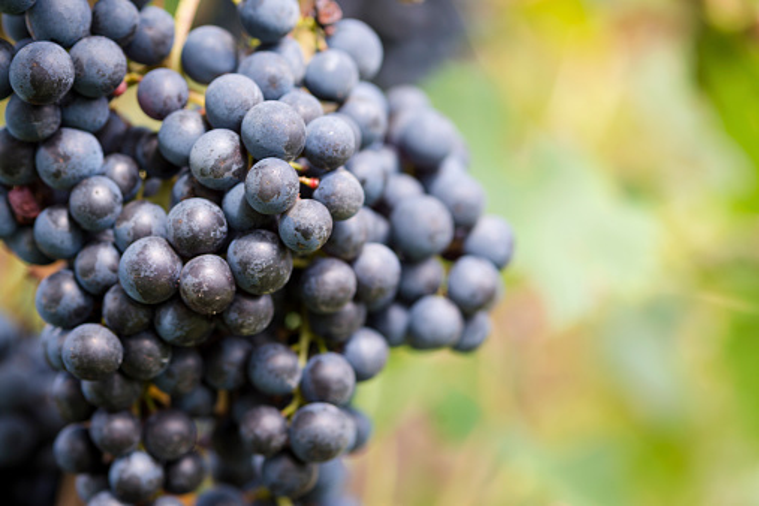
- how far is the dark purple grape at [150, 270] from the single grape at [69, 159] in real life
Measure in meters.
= 0.034
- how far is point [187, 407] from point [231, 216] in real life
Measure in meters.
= 0.055
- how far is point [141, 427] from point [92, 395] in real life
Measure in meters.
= 0.016
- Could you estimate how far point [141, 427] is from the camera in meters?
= 0.274
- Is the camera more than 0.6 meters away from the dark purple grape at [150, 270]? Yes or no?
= No.
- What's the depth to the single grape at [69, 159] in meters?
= 0.256
